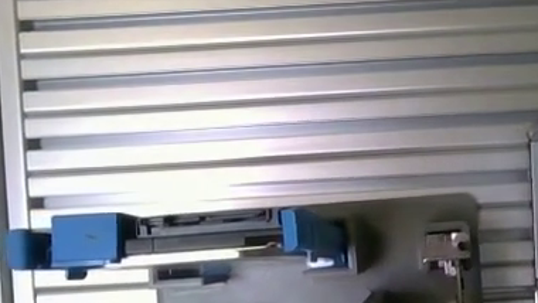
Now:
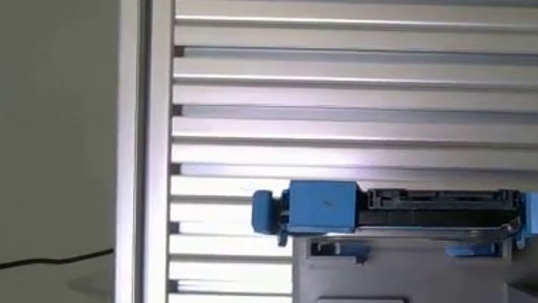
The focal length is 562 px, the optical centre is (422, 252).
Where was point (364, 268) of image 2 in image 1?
[226, 287]
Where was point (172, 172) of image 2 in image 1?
[32, 206]
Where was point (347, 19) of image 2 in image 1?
[193, 40]
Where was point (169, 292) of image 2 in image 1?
out of view
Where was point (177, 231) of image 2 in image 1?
hidden
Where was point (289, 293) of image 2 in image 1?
out of view
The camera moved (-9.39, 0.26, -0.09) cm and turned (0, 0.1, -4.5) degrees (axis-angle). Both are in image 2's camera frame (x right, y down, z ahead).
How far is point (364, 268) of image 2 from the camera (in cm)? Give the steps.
Match in image 1: (226, 287)
Lens distortion: small
Corrected for the turn = (226, 287) rotated by (0, -0.1, 4.5) degrees = (223, 271)
Shift in x = 223 - 364 = -141 px
Pixels from centre = 223 - 422 = -199 px
Depth = (focal length * move right - pixels from centre * move ahead) / shift = (562 * (-9.39) - (-199) * (-0.09)) / (-141) = (-5277.18 - 17.91) / (-141) = -5295.09 / (-141) = 37.6 cm
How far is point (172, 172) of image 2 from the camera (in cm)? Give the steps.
Match in image 1: (32, 206)
Lens distortion: too large to triangulate
Depth ~ 37.9 cm
